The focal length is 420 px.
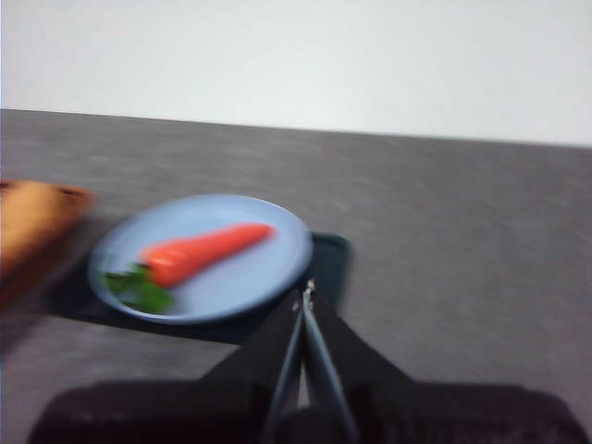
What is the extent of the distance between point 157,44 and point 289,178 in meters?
0.396

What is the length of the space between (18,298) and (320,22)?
0.582m

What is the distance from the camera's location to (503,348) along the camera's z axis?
339mm

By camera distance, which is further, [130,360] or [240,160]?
[240,160]

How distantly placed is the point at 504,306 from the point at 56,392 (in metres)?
0.374

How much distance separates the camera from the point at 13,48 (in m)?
0.837

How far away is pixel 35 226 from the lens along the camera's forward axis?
39.5 cm

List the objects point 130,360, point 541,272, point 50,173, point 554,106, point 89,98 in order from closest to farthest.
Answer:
point 130,360
point 541,272
point 50,173
point 554,106
point 89,98

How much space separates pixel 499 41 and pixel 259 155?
0.415 metres

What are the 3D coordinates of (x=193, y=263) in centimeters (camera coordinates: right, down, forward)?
(-10.2, 4.0, 39.0)

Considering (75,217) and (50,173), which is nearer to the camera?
(75,217)

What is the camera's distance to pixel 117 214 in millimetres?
531

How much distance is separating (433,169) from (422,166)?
0.017 meters

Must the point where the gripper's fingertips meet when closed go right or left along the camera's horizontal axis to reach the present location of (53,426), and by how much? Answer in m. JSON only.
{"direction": "left", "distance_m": 0.033}

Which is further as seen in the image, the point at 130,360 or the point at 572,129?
the point at 572,129

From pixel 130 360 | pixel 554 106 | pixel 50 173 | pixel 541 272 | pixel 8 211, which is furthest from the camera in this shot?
pixel 554 106

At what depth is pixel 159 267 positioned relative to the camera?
369 millimetres

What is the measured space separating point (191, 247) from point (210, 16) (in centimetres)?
50.8

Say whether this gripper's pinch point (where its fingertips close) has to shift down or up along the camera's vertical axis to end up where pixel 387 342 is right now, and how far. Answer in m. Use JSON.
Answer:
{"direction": "down", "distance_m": 0.071}

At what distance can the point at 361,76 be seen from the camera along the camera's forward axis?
2.372 feet

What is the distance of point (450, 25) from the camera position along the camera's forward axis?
25.78 inches

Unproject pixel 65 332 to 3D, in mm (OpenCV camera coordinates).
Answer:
(-204, 96, 360)

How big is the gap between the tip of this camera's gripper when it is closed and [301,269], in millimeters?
298

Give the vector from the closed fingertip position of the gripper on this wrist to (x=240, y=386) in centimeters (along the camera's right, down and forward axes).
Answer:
(-1.0, -0.7, -6.6)

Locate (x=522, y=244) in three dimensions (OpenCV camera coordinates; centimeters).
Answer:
(24.0, 2.6, 46.0)

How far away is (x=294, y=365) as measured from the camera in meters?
0.102

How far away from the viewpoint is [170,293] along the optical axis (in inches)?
14.06
